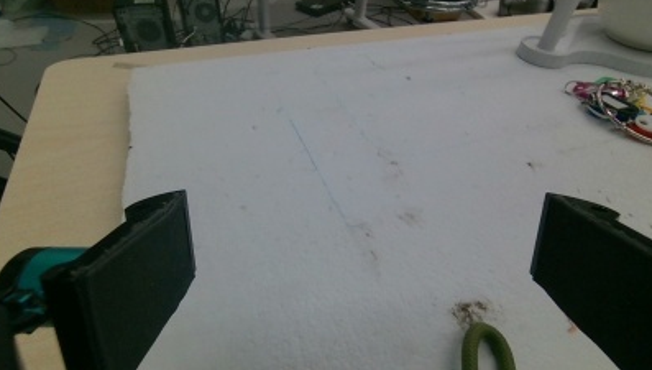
Input: Guess how far the point at (183, 106) is from the lens.
A: 12.7 in
B: 37.9 in
C: 65.5 in
D: 22.0 in
Output: A
Input: Kindly provide the distance between the point at (0, 168) and the point at (183, 106).
A: 47.1 in
B: 24.0 in
Output: A
Input: How much extra depth does the point at (0, 168) have over the point at (353, 270)?
A: 64.7 in
B: 35.6 in
Output: B
Input: Of the two, the point at (505, 277) and the point at (56, 127), which is closest to the camera?
A: the point at (505, 277)
B: the point at (56, 127)
Output: A
Input: Please report the distance between the lens and the point at (214, 344).
A: 2.4 in
B: 7.1 in
C: 12.0 in
D: 4.2 in
Output: B
Input: Camera-to-point at (48, 51) range?
A: 67.7 in
B: 45.1 in
Output: A
Input: In three-dimensional space, how far apart are the point at (353, 270) and the point at (48, 51)?
A: 158.7 in
B: 44.9 in
C: 23.9 in
D: 84.4 in
Output: D
Input: The point at (214, 344) from the point at (505, 277), distance?
A: 6.7 in
B: 1.2 in
C: 2.1 in
D: 3.8 in
Output: A
